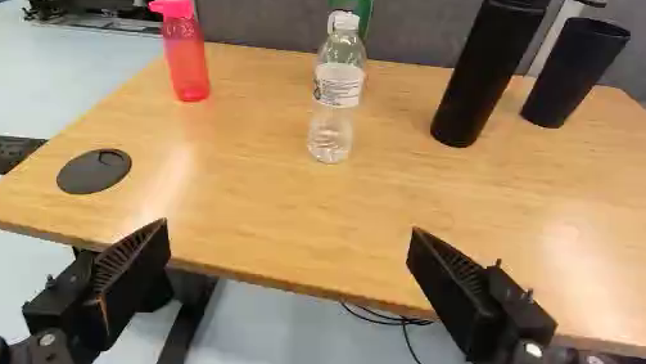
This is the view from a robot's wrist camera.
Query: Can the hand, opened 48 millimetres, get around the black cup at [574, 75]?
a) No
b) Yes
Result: a) No
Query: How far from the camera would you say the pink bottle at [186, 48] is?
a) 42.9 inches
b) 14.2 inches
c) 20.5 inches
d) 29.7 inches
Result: c) 20.5 inches
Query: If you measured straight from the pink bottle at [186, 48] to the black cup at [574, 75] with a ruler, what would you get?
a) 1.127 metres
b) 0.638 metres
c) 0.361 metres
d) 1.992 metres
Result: b) 0.638 metres
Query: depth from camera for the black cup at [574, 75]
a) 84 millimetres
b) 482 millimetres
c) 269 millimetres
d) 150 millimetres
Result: b) 482 millimetres
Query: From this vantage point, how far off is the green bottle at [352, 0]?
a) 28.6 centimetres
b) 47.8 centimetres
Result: b) 47.8 centimetres
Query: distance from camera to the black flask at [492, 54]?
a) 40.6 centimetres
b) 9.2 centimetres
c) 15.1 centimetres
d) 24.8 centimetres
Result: a) 40.6 centimetres
